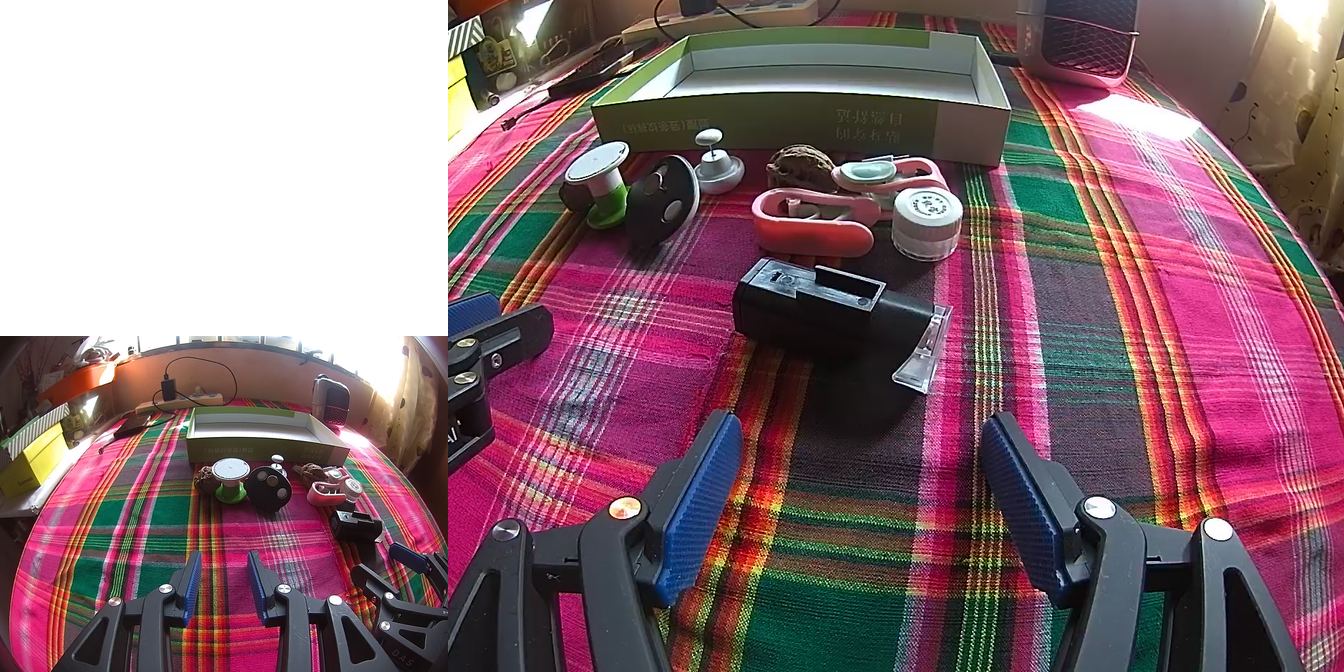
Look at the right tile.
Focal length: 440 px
how wide the white jar near (927,222) is?
1.0in
Looking at this photo, what's the depth of the black disc near (661,208)?
6.7in
Say which is nearer to the lens: the small white knob near (719,162) or the white jar near (927,222).
The white jar
